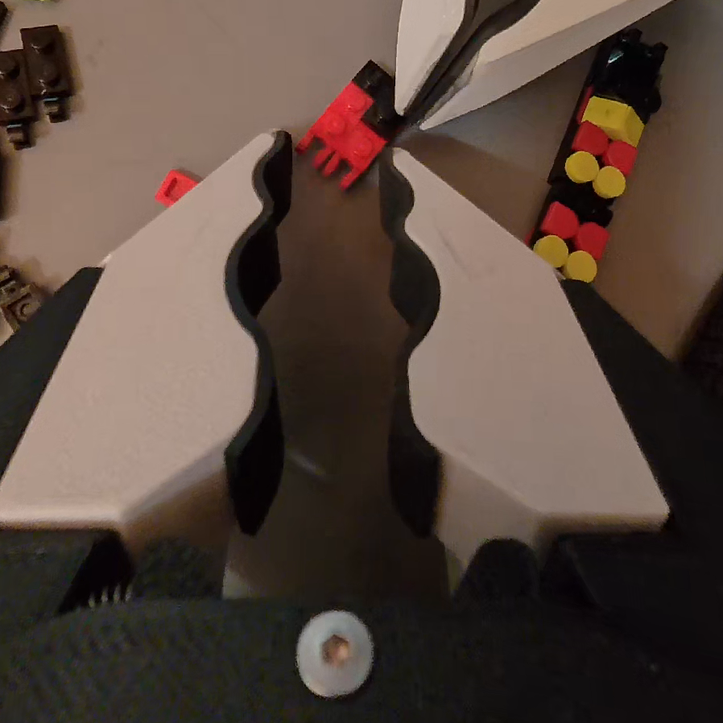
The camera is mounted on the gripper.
(1) Report the depth value at the surface at (408, 515). Round it.
Solution: 9 centimetres
(2) Please tell me the depth of the surface at (326, 229) as seen from the camera. Round it.
Solution: 15 centimetres
(3) If I'm looking through this camera, how far away is the surface at (614, 220)? Round it.
Solution: 17 centimetres
(4) Which lies at the greater depth: the surface at (716, 545) or the surface at (631, 189)?
Solution: the surface at (631, 189)
(5) How far is the surface at (586, 16) from where the picture was taken? Round it.
Solution: 11 centimetres
